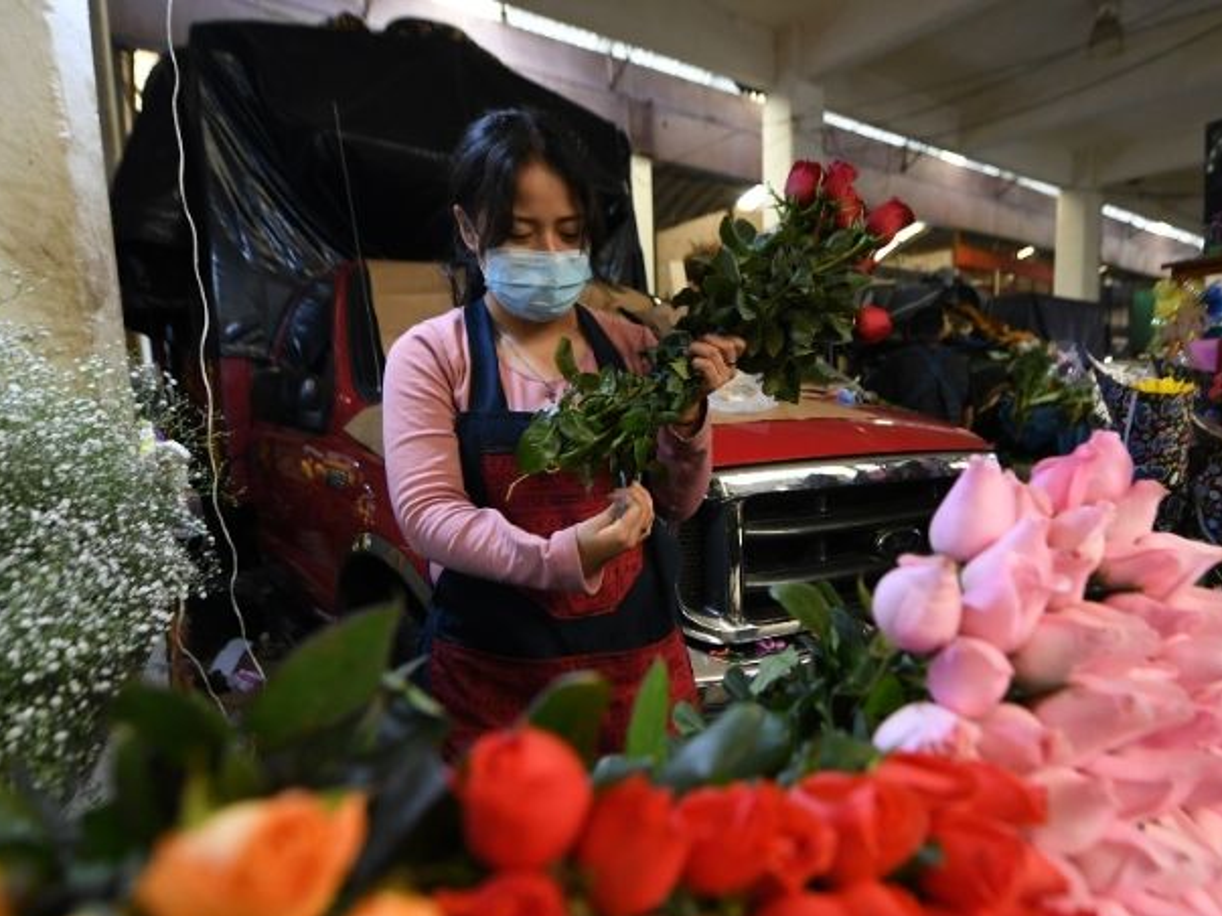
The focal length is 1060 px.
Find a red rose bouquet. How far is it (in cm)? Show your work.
Pixel: (738, 302)
Opposite edges: (523, 469), (900, 201)
Span in the image = √((900 − 523)² + (469 − 201)²) = 463 px
Real span ≈ 64.7 cm
Depth = focal length × real span / span in the image = 1060 × 64.7 / 463 = 148.1 cm
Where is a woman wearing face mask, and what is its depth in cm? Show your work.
Pixel: (469, 426)
Opposite edges: (511, 110), (608, 748)
Span in the image = √((608 − 511)² + (748 − 110)²) = 645 px
Real span ≈ 96.7 cm
Depth = focal length × real span / span in the image = 1060 × 96.7 / 645 = 158.9 cm
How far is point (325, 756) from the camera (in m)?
0.769
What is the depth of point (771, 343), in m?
1.486
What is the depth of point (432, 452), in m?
1.528
